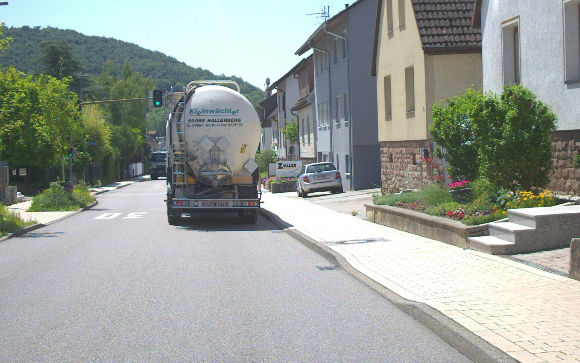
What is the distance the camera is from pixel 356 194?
129ft

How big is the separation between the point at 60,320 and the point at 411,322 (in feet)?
11.3

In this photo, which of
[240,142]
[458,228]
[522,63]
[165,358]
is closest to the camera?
[165,358]

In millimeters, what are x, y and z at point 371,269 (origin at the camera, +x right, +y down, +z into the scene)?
(1195, 1298, 14832)

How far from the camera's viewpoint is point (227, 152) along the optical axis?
1046 inches

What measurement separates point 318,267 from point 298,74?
6243cm

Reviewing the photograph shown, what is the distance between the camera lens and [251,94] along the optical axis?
27.2 meters

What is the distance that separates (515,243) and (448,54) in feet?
50.3

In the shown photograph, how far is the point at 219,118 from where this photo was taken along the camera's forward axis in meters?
26.6

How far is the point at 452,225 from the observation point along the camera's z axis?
17.1m

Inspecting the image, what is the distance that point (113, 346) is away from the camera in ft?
28.5

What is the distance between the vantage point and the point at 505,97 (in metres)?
20.4

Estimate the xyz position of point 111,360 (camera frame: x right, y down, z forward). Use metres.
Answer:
(-1.38, 1.41, 8.06)

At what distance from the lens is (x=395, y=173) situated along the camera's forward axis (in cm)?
3650

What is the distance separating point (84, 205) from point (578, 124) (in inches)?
981

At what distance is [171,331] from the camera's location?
31.3 feet

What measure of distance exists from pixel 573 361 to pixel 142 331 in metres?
4.01

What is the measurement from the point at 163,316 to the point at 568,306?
3969 mm

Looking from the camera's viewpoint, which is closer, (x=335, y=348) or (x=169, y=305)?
(x=335, y=348)

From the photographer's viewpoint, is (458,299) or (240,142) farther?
(240,142)

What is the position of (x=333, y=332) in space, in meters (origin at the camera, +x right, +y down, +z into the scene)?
(0.42, 1.41, 9.50)

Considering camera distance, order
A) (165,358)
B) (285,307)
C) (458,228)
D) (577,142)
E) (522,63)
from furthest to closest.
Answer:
(522,63) > (577,142) > (458,228) > (285,307) > (165,358)

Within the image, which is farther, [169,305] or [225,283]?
[225,283]
